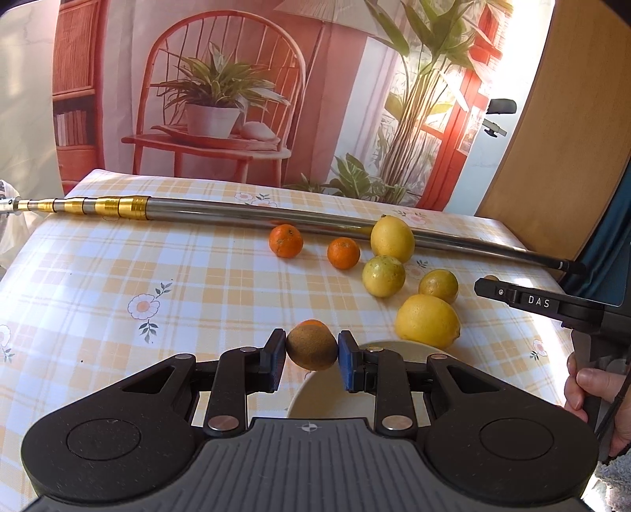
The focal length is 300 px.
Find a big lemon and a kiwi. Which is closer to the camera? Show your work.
Big lemon: at (426, 319), depth ≈ 24.3 cm
Kiwi: at (312, 345), depth ≈ 13.5 cm
Depths: 13.5 < 24.3
Answer: kiwi
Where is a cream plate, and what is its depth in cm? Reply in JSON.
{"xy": [323, 397], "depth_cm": 19.8}
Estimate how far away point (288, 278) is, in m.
0.31
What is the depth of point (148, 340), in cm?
21.3
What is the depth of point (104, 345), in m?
0.19
